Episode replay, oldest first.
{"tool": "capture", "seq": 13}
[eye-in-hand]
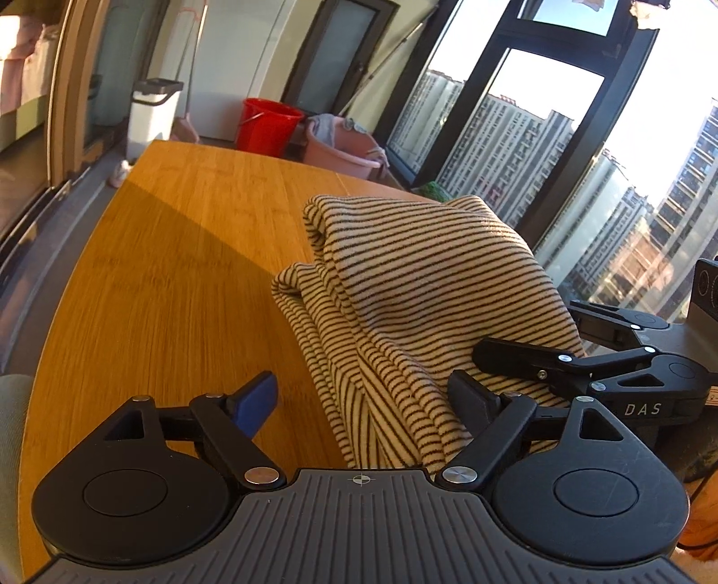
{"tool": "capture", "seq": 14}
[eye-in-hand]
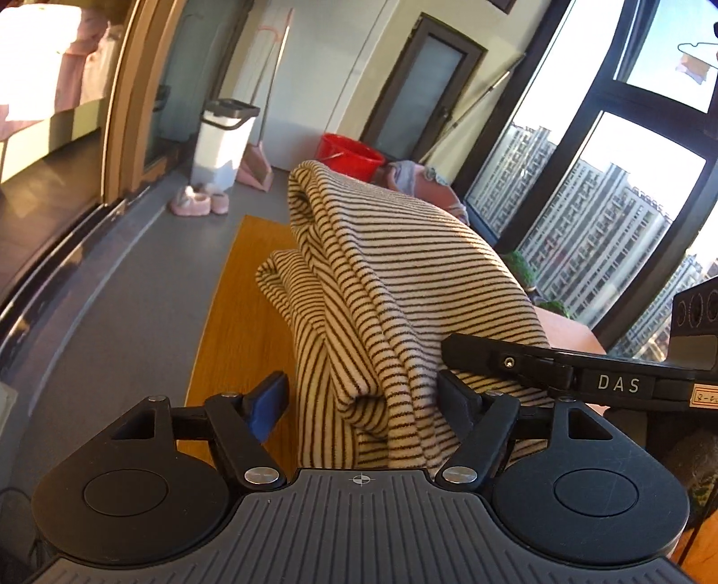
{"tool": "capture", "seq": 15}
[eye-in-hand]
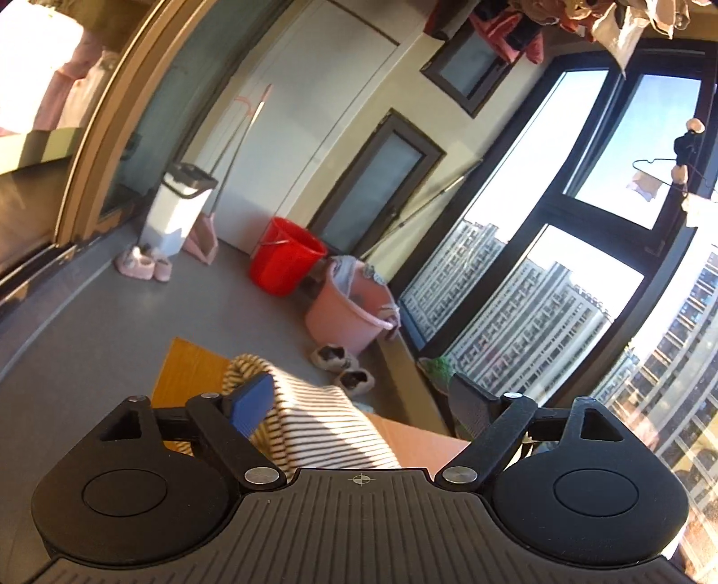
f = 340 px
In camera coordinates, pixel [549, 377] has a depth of 1.005 meters.
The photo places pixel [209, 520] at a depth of 0.046 meters.
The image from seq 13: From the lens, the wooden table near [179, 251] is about 0.221 meters away.
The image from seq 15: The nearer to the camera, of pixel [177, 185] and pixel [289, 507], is pixel [289, 507].
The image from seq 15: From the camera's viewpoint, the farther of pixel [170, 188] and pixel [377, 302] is pixel [377, 302].
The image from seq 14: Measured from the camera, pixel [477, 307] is 0.168 meters away.
